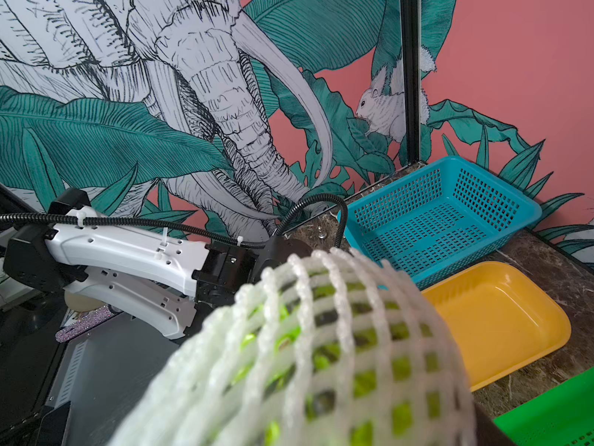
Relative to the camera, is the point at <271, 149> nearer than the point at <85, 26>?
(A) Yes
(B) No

(B) No

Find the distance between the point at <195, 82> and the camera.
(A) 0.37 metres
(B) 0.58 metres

(B) 0.58 metres

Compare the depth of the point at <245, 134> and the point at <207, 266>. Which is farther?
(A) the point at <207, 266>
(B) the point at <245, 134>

(B) the point at <245, 134>

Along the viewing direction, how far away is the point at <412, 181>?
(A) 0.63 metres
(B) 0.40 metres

(A) 0.63 metres

